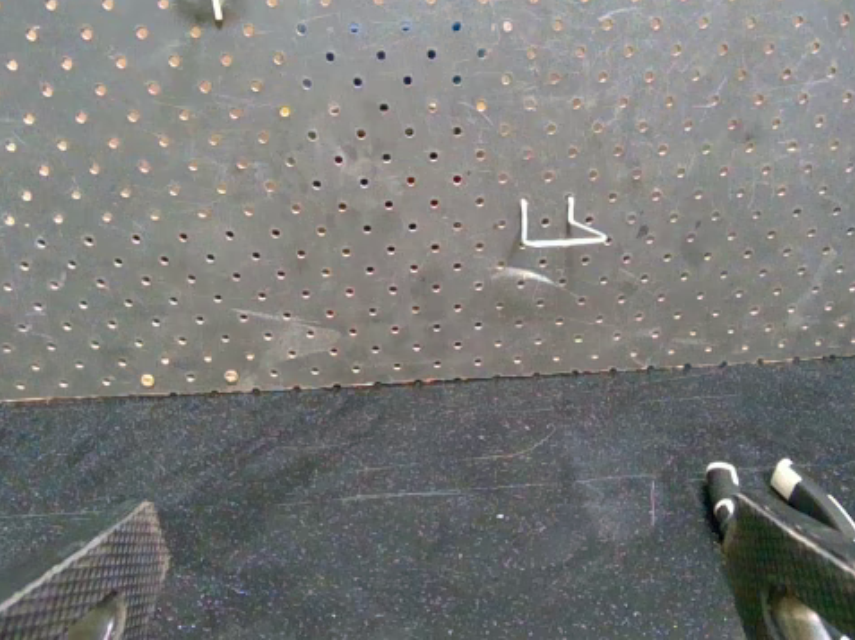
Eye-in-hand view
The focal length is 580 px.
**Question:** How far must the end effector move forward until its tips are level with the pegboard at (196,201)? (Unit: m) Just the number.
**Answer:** 0.23

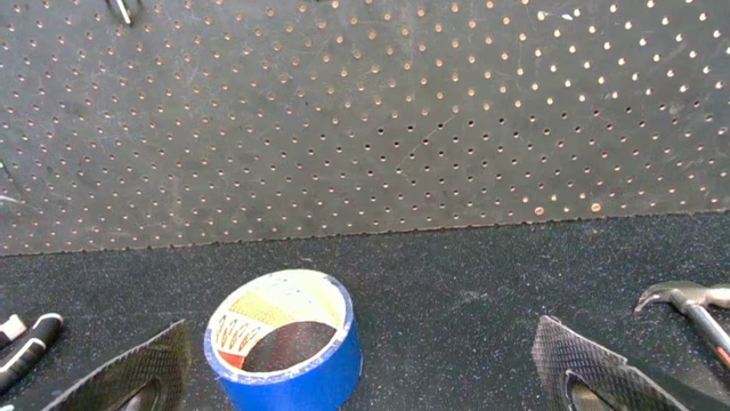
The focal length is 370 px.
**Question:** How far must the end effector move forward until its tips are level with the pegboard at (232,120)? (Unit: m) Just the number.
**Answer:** 0.25

